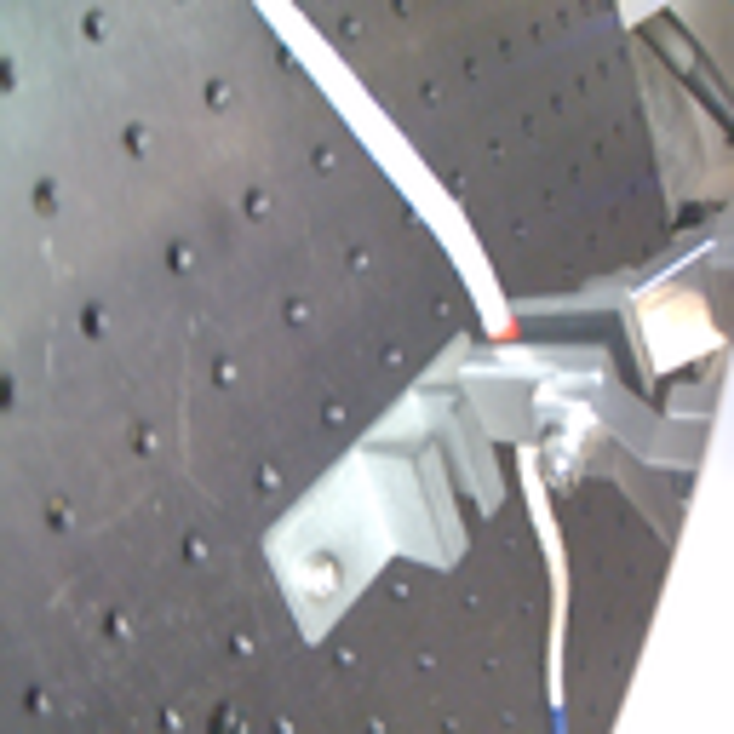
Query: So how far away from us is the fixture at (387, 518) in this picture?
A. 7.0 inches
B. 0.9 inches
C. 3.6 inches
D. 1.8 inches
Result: A
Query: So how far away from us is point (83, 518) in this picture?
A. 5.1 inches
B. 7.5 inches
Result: A
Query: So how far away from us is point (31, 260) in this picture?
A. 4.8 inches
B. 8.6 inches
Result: A
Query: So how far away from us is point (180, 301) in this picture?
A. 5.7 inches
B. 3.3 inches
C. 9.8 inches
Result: A
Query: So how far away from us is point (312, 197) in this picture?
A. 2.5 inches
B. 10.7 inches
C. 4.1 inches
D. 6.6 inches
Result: D
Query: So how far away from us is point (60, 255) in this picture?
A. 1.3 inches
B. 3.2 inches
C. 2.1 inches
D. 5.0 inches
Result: D
